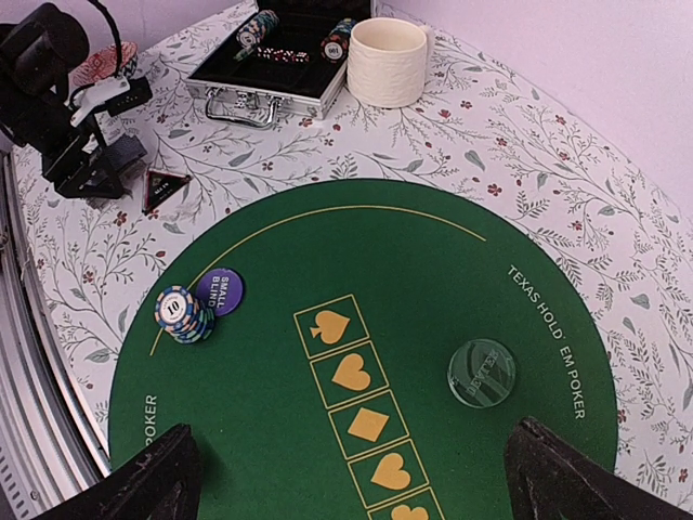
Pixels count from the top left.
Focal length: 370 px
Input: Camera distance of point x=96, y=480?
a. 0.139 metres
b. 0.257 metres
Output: b
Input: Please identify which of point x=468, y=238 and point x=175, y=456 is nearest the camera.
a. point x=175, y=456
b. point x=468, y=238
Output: a
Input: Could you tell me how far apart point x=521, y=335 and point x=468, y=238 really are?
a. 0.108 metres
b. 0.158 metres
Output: a
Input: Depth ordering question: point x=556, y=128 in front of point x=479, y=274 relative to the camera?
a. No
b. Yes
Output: a
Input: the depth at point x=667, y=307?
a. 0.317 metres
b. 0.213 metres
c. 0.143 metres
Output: a
